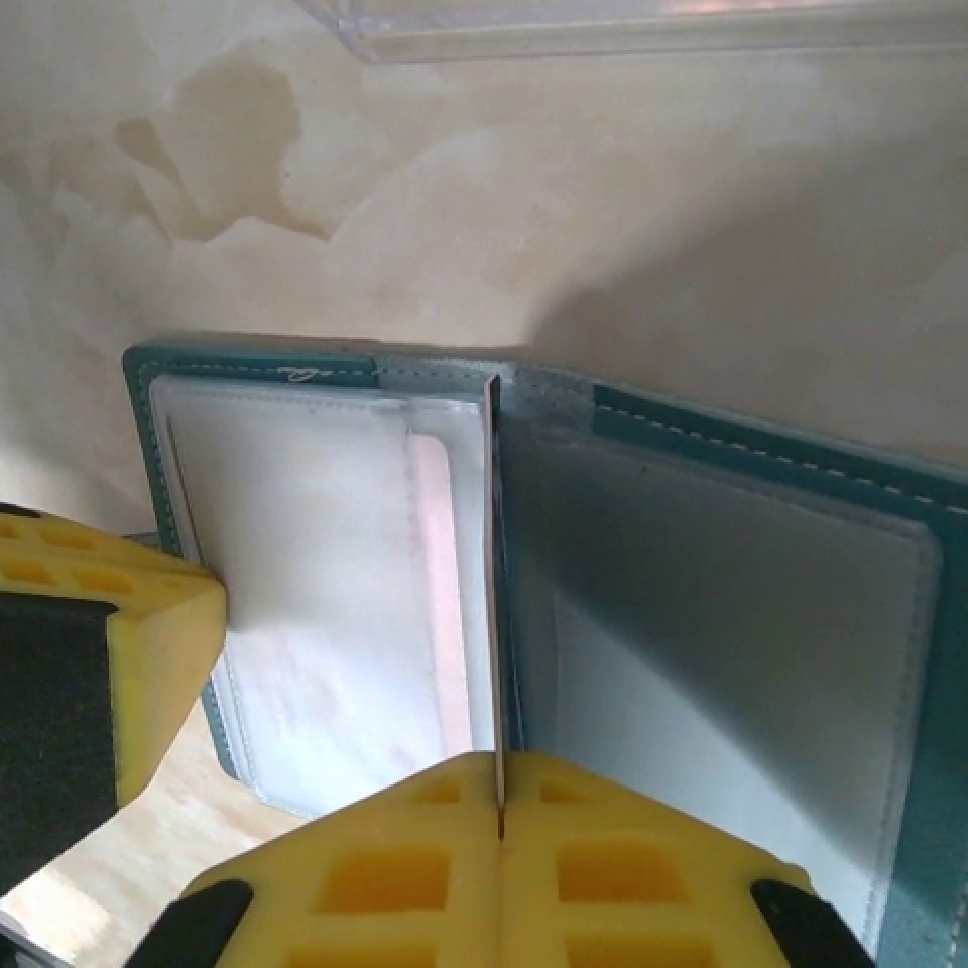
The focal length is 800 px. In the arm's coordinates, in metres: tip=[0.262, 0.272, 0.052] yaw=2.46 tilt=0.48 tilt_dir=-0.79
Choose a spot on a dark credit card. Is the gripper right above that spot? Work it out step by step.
Dark credit card: pixel (493, 585)
Going straight down, the gripper lands at: (611, 638)
Gap right in the image ≈ -0.018 m
Gap up in the image ≈ 0.008 m
Image right, in the arm's axes = (cos(yaw), sin(yaw)) = (cos(2.46), sin(2.46)) = (-0.777, 0.630)
Image up, in the arm's axes = (-sin(yaw), cos(yaw)) = (-0.630, -0.777)
Move = gap right × image right + gap up × image up = -0.018 × (-0.777, 0.630) + 0.008 × (-0.630, -0.777) = (0.009, -0.018) m
New position = tip + move = (0.262, 0.272) + (0.009, -0.018) = (0.271, 0.254) m
Distance to move = √(0.009² + (-0.018)²) = 0.02012 m
Lined up (within 0.02 m)? 0.02012 ≥ 0.02, so no
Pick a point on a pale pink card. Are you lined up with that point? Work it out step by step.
Pale pink card: pixel (438, 585)
Going straight down, the gripper lands at: (611, 638)
Gap right in the image ≈ -0.029 m
Gap up in the image ≈ 0.004 m
Image right, in the arm's axes = (cos(yaw), sin(yaw)) = (cos(2.46), sin(2.46)) = (-0.777, 0.630)
Image up, in the arm's axes = (-sin(yaw), cos(yaw)) = (-0.630, -0.777)
Move = gap right × image right + gap up × image up = -0.029 × (-0.777, 0.630) + 0.004 × (-0.630, -0.777) = (0.020, -0.021) m
New position = tip + move = (0.262, 0.272) + (0.020, -0.021) = (0.282, 0.251) m
Distance to move = √(0.020² + (-0.021)²) = 0.029 m
Lined up (within 0.02 m)? 0.029 ≥ 0.02, so no
